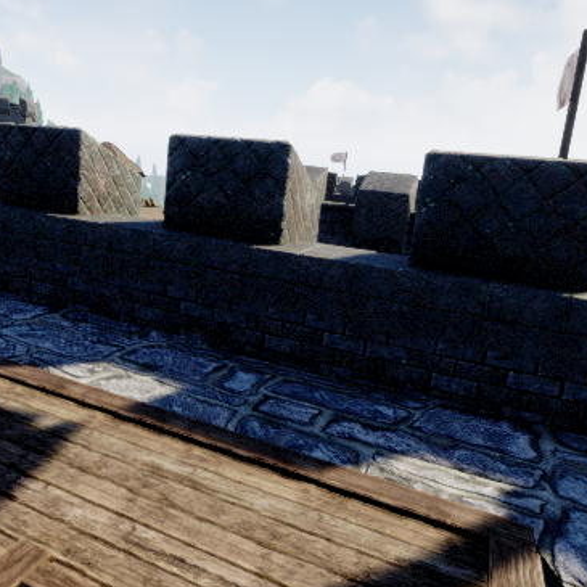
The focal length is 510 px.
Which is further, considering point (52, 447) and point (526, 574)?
point (52, 447)

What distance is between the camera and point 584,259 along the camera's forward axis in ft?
13.7

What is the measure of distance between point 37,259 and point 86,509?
3979mm

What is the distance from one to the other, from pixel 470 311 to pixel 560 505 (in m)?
1.52

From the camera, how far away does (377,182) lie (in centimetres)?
1404

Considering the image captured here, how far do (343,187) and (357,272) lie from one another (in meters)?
62.3

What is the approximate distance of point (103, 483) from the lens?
8.94 feet

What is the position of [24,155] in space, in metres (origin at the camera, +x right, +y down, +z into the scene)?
(-3.21, -1.66, 5.78)

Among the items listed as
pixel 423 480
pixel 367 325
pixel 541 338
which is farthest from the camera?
pixel 367 325

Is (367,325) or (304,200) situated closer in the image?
(367,325)

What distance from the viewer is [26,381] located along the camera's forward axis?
3669 mm

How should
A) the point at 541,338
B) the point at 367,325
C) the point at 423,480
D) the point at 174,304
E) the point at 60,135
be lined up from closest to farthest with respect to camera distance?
1. the point at 423,480
2. the point at 541,338
3. the point at 367,325
4. the point at 174,304
5. the point at 60,135

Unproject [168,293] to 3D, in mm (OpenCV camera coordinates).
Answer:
(-1293, -12, 5155)

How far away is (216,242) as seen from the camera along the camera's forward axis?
4864 mm

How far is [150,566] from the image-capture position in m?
2.23

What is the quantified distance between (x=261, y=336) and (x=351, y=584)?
276 cm

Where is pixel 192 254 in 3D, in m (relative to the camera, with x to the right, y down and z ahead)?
(-1.01, -0.39, 4.97)

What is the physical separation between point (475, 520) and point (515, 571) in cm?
35

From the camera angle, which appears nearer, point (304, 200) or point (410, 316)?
point (410, 316)

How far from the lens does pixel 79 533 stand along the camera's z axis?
92.5 inches

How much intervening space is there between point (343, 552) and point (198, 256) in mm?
3133

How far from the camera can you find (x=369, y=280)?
4.45 m

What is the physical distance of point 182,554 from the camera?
233 cm
